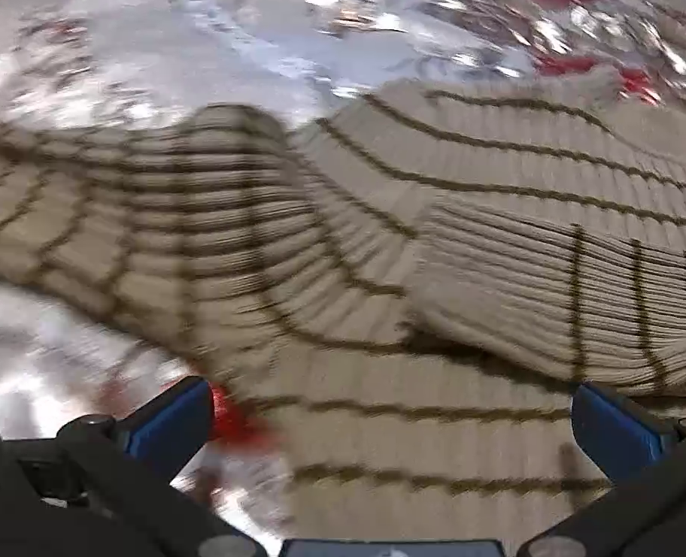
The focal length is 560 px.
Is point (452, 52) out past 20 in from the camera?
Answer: no
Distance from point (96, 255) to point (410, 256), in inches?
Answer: 4.5 in
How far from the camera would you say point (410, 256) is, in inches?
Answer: 8.2 in
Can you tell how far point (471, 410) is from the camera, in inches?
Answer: 6.6 in
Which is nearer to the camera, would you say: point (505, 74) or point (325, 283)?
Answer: point (325, 283)
